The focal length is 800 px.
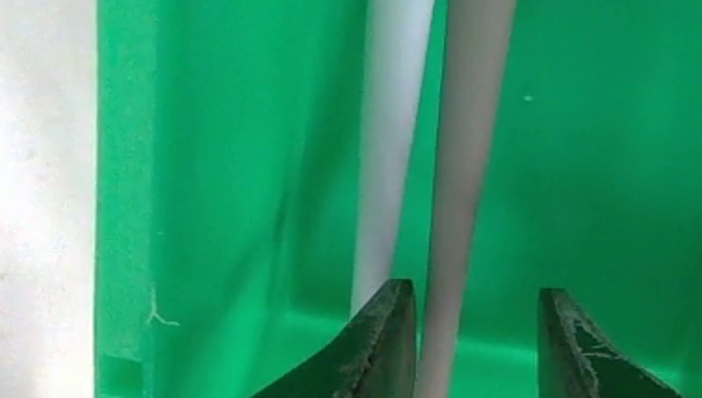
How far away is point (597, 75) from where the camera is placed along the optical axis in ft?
0.56

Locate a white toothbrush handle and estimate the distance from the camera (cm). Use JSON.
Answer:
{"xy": [489, 36], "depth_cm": 14.4}

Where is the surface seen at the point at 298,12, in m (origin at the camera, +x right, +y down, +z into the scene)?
(-0.010, -0.038, 0.167)

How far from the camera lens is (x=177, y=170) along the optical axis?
11.6cm

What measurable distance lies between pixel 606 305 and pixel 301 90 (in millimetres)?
88

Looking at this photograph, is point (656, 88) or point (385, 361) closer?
point (385, 361)

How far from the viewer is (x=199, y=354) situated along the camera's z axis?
141 millimetres

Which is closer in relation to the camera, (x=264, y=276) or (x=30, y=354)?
(x=264, y=276)

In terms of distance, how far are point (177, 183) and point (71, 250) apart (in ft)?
0.35

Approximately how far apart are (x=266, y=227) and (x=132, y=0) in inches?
2.99

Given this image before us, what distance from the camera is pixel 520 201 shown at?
0.18 metres

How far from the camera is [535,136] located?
17.8 cm

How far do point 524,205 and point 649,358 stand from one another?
5.1 cm

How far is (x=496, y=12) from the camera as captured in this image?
14.2 cm

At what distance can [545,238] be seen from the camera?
18.6 centimetres

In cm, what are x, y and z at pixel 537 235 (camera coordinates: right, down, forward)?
(4.5, 0.9, 18.5)

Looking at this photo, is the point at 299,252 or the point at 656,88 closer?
the point at 656,88

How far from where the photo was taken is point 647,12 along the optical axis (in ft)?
0.54
